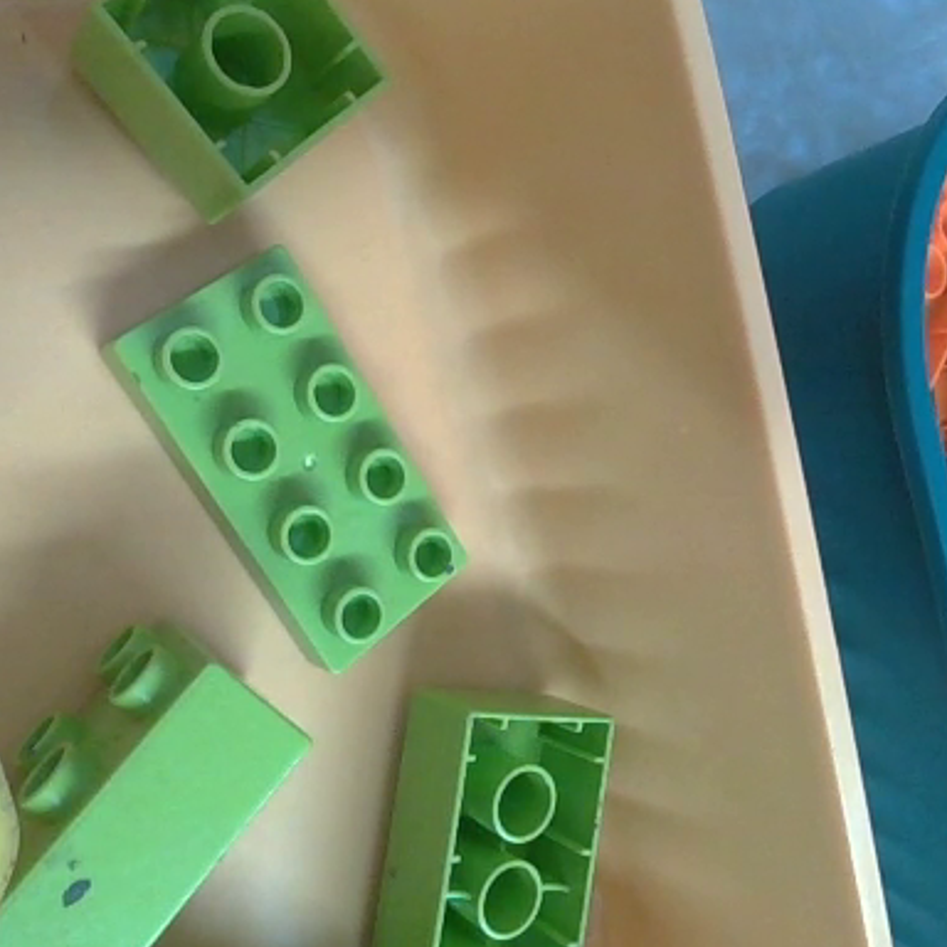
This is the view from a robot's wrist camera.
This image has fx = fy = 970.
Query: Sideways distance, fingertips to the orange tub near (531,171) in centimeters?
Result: 0.5 cm to the right
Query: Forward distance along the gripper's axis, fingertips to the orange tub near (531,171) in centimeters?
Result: 9.0 cm
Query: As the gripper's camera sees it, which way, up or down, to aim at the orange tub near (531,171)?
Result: Up
